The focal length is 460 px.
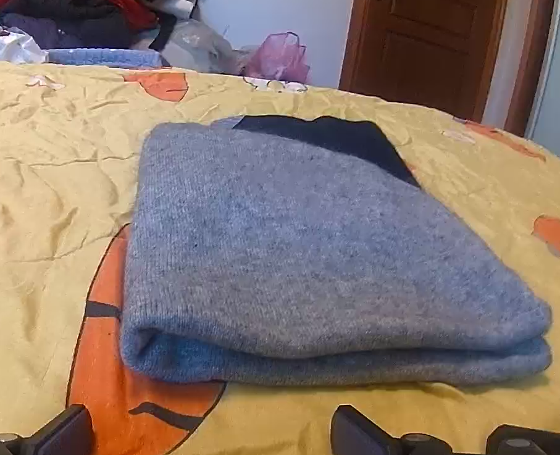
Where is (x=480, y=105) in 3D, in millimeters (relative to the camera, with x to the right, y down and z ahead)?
(1197, -754, 2508)

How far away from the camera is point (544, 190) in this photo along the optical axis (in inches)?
20.91

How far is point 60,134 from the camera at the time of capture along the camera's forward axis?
15.30 inches

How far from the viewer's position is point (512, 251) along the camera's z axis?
334 mm

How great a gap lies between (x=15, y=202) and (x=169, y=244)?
137mm

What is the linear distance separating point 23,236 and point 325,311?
17.2 centimetres

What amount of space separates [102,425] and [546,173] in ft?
2.27

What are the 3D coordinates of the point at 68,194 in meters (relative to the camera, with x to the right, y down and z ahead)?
(-0.141, -0.026, 0.289)

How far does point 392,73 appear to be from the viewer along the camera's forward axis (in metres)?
2.37

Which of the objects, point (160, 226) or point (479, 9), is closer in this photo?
point (160, 226)

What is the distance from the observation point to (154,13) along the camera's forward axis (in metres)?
1.74

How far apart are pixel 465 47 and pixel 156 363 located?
269.5cm

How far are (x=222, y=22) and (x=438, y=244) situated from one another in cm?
226.5

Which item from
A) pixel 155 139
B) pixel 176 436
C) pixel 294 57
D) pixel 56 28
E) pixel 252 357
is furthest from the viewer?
pixel 294 57

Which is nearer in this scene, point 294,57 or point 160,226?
point 160,226

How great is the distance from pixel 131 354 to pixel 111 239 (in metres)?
0.11

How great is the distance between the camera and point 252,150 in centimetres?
28.8

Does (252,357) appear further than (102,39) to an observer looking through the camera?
No

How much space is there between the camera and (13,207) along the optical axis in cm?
25.9

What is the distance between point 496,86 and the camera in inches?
95.45

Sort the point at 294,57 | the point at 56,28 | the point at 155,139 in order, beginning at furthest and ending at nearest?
the point at 294,57
the point at 56,28
the point at 155,139

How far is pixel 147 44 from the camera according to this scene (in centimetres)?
174.0

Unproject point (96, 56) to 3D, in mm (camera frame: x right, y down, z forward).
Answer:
(-359, -364, 849)
